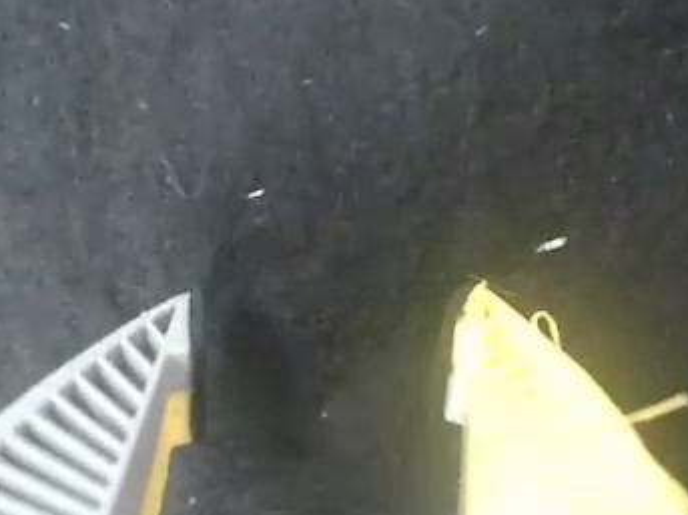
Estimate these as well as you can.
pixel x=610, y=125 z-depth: 122 mm
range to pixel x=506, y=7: 119 mm
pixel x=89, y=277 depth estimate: 125 mm
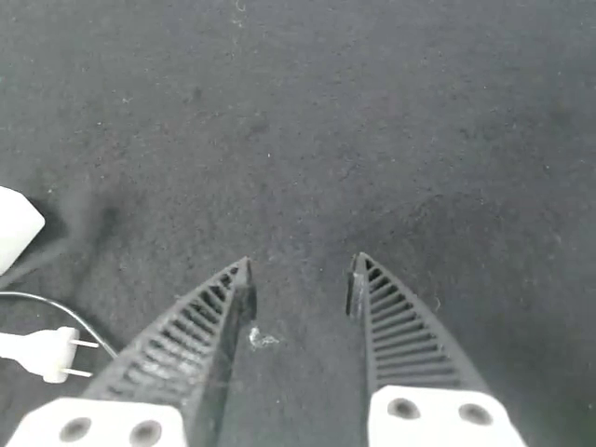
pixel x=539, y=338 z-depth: 161 mm
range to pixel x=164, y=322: 101 mm
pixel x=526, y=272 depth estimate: 170 mm
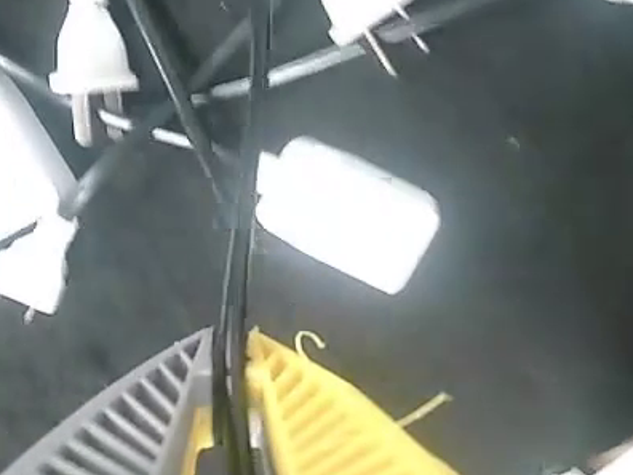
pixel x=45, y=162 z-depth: 233 mm
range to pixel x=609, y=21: 215 mm
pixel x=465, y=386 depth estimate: 257 mm
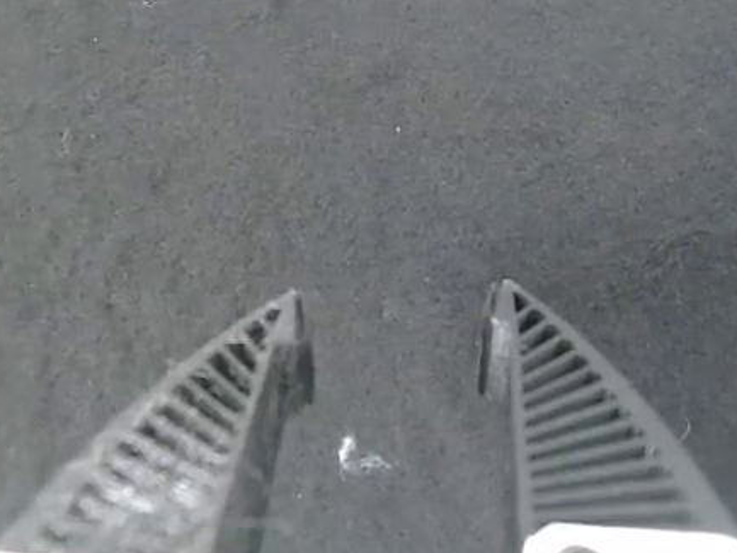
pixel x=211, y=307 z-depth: 207 mm
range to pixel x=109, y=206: 223 mm
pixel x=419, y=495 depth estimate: 183 mm
